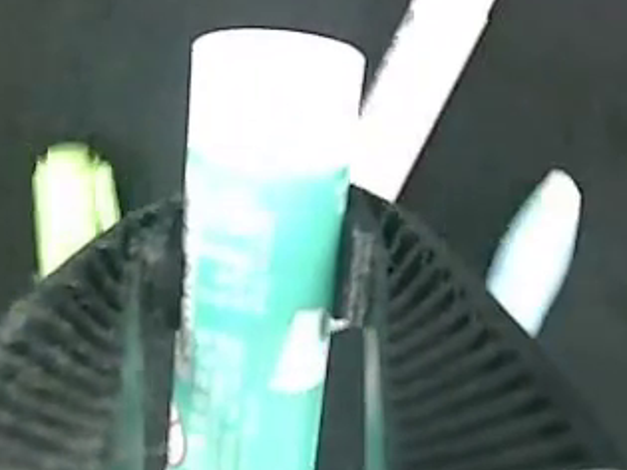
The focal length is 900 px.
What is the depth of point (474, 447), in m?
0.088
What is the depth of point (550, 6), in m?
0.175
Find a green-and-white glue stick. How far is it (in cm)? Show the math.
Position in the image: (275, 94)
Edges: (183, 309), (328, 318)
Size in pixels = √((328 - 183)² + (318 - 309)²) = 145 px
Real size ≈ 2.0 cm
Distance from the camera = focal length · real size / size in pixels = 900 · 2.0 / 145 = 12.4 cm
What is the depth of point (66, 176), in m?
0.172
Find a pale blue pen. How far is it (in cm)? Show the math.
Position in the image: (528, 273)
Edges: (507, 233), (571, 265)
Size in pixels = √((571 - 507)² + (265 - 233)²) = 72 px
Real size ≈ 1.5 cm
Distance from the camera = focal length · real size / size in pixels = 900 · 1.5 / 72 = 18.8 cm
